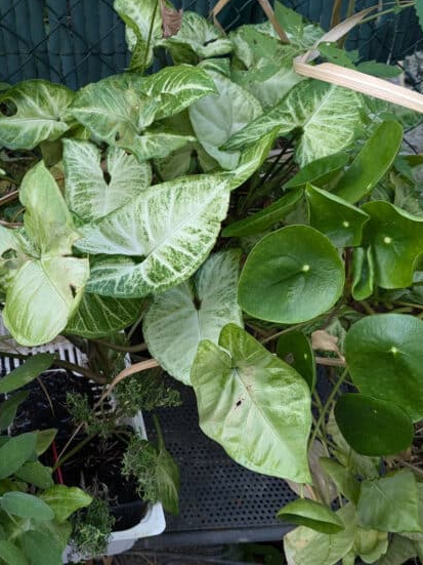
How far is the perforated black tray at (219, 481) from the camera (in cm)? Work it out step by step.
Edge pixels: (180, 385), (179, 548)
Physical span ≈ 24.0 cm
Apparent span = √((180 - 179)² + (548 - 385)²) = 163 px
Focal length ≈ 680 px
Depth = focal length × physical span / apparent span = 680 × 24.0 / 163 = 100.1 cm
